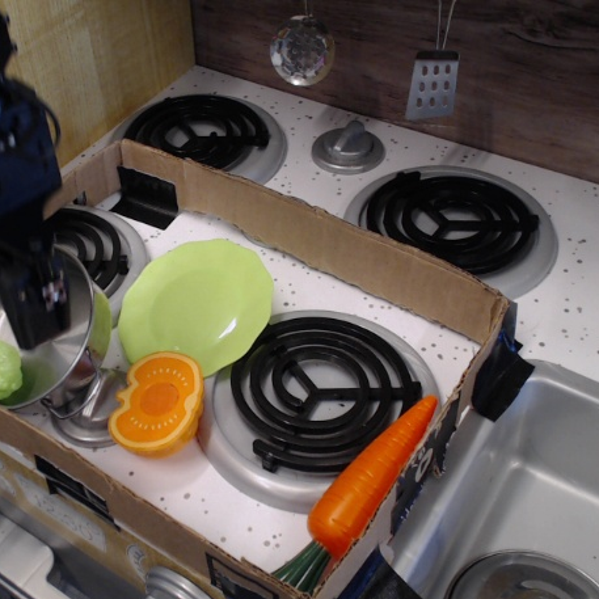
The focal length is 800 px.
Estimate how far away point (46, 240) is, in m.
0.332
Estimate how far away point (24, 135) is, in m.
0.336
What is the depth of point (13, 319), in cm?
35.6
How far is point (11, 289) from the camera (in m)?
0.339
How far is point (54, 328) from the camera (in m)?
0.380
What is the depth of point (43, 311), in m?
0.370
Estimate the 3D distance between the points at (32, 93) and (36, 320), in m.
0.102
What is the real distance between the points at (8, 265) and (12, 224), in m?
0.018
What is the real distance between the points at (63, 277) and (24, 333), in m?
0.032
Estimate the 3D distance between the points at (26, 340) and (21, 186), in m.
0.070
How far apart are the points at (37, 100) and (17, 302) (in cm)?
8.6
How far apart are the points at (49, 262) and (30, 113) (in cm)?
6.3
